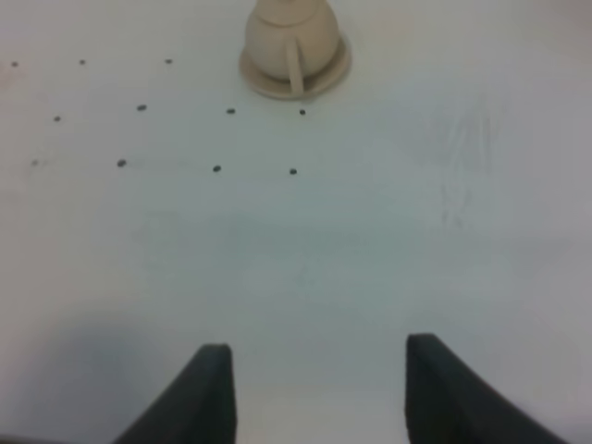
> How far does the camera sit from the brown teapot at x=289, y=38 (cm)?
49.5 centimetres.
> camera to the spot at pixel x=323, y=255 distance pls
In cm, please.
43.1 centimetres.
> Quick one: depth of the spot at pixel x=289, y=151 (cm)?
49.9 centimetres.
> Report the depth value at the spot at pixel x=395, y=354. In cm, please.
37.8 centimetres.
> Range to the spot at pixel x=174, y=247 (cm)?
44.8 centimetres.
